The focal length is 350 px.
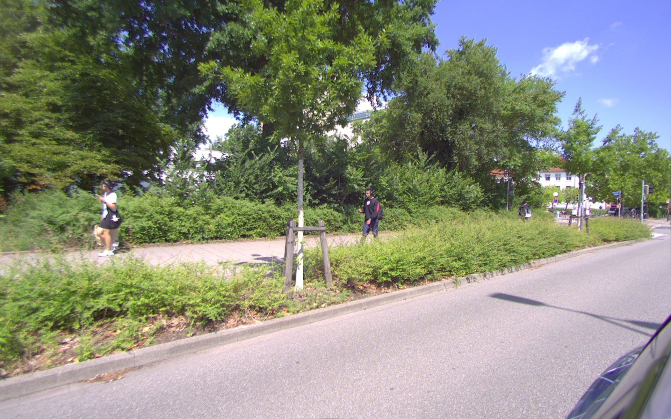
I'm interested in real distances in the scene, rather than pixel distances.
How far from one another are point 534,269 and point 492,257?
5.19 feet

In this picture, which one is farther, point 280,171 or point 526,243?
point 280,171

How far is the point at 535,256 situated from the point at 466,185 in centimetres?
1390

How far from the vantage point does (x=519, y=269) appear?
27.2ft

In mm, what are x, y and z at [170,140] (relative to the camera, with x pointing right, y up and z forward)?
(-11028, 4272, 23862)

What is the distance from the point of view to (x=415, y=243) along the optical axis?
21.6 feet

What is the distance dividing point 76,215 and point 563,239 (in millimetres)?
13405

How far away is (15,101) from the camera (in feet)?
50.1

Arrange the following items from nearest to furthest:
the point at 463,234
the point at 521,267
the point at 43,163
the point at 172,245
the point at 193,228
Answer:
the point at 463,234
the point at 521,267
the point at 172,245
the point at 193,228
the point at 43,163

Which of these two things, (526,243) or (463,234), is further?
(526,243)

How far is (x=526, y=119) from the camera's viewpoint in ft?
76.1

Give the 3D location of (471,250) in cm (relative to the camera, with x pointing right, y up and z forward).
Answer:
(304, -95, 753)

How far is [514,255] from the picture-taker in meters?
8.31

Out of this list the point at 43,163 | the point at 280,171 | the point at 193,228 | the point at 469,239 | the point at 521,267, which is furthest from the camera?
the point at 43,163

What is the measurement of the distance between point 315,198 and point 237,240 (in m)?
3.89

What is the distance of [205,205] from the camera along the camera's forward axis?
10.9m

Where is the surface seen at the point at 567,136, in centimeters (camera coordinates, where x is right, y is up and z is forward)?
(1001, 284, 1468)

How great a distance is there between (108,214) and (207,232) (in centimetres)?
287

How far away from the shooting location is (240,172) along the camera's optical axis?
12.3 m

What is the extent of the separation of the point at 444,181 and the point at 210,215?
13.5 metres

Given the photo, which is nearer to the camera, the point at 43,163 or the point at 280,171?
the point at 280,171

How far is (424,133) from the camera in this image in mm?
24382

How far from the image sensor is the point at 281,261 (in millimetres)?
7749
